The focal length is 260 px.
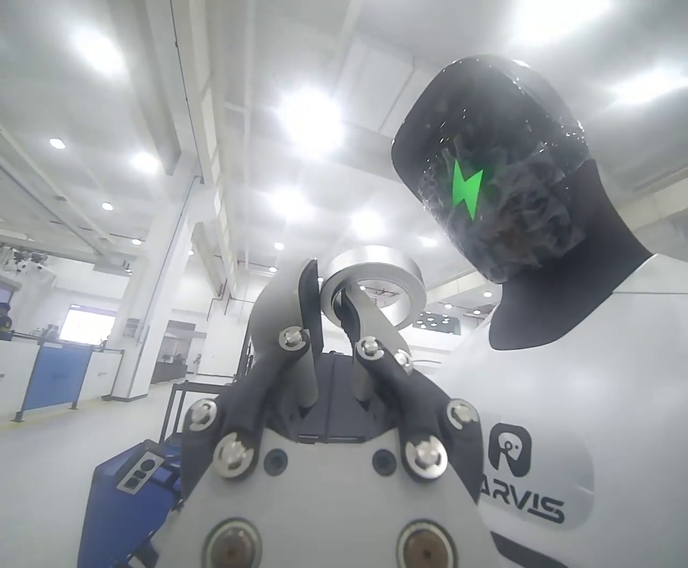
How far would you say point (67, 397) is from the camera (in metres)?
3.730

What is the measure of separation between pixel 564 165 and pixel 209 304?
8.018 m

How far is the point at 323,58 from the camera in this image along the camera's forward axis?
3246 millimetres

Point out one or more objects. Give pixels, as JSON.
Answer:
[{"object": "silver-grey metal ring", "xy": [377, 269]}]

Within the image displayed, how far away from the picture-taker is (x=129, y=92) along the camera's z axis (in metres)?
3.420

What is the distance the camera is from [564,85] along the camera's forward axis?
8.976 feet

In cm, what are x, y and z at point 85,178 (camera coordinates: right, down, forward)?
(-487.6, -206.2, 474.5)

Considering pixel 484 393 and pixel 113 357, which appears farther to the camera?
pixel 113 357

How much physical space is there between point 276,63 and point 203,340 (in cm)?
646.0

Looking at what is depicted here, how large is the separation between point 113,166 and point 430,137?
247.95 inches

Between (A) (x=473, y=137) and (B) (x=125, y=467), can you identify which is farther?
(B) (x=125, y=467)

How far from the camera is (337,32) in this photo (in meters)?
3.021

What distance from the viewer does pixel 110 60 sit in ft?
9.930

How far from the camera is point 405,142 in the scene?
0.293 m

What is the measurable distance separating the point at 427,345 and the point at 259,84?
6493 mm

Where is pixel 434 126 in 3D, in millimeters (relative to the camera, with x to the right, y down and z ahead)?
(103, -160, 255)

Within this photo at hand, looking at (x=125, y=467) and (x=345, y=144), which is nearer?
(x=125, y=467)

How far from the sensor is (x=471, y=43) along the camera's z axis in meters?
2.852
